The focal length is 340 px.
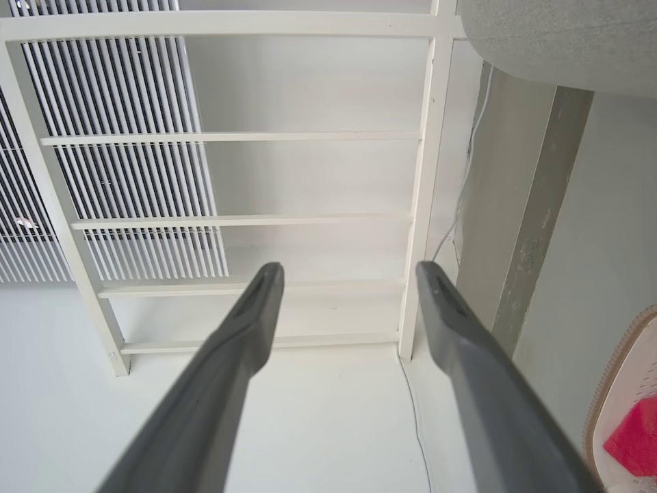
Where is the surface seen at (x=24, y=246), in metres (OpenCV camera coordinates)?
(-0.941, 0.001, 1.040)

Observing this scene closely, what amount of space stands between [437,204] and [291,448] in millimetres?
827

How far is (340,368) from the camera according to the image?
1.004m

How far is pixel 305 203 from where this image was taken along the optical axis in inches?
41.38

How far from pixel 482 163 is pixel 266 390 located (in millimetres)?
864

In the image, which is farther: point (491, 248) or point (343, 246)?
point (343, 246)

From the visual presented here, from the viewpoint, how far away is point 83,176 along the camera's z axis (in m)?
0.791

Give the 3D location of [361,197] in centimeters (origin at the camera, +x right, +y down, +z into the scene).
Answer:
(10.5, -15.2, 104.5)

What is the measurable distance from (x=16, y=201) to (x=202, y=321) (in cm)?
62.9

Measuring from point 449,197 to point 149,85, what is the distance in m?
0.826

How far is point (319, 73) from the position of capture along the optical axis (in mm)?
888

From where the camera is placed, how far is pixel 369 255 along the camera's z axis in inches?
43.57

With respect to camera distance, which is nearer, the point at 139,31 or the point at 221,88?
the point at 139,31

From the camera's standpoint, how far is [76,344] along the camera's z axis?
1059 mm

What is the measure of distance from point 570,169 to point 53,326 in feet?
4.836

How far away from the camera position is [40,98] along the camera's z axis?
2.331 feet

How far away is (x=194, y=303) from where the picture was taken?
3.463 ft

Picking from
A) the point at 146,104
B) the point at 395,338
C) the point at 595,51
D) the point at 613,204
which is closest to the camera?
the point at 595,51

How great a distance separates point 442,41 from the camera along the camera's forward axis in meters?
0.635

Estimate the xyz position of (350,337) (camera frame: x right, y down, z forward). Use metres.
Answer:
(0.069, 0.269, 0.984)

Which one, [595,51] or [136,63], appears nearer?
[595,51]

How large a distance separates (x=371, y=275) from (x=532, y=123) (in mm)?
624

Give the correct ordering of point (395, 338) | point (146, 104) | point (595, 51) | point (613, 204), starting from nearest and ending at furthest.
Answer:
point (595, 51), point (613, 204), point (146, 104), point (395, 338)
